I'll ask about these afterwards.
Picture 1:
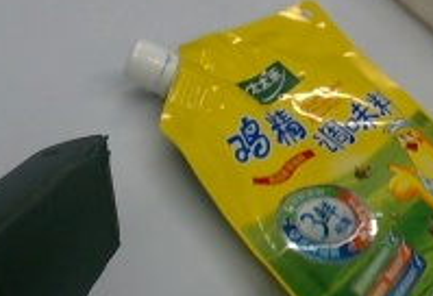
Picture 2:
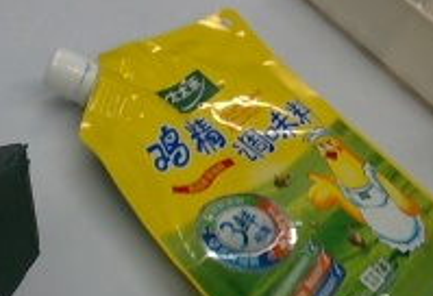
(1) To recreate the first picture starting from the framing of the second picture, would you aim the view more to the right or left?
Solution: left
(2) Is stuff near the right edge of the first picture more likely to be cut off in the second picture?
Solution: no
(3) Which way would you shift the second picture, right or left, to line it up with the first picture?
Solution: right
